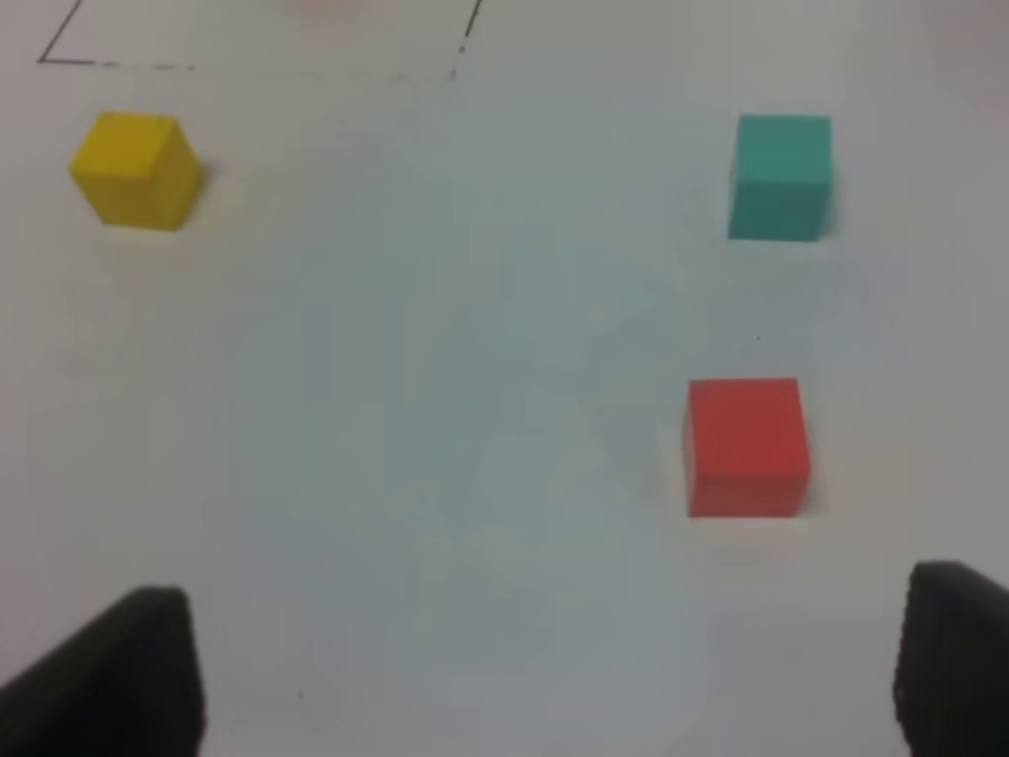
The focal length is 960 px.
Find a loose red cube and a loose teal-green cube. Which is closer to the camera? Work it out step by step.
Loose red cube: pixel (746, 448), depth ≈ 35.3 cm
Loose teal-green cube: pixel (779, 177), depth ≈ 42.5 cm
Compare the depths: 35.3 < 42.5
Closer: loose red cube
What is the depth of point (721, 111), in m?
0.514
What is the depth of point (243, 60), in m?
0.556
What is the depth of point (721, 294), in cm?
44.4
